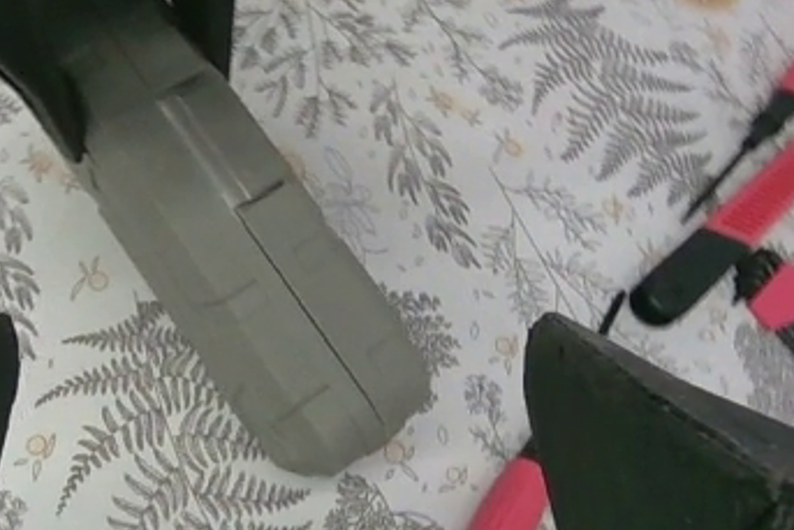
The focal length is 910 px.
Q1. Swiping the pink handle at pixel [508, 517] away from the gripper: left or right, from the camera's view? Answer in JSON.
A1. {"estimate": "right"}

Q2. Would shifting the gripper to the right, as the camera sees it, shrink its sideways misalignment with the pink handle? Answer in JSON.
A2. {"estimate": "yes"}

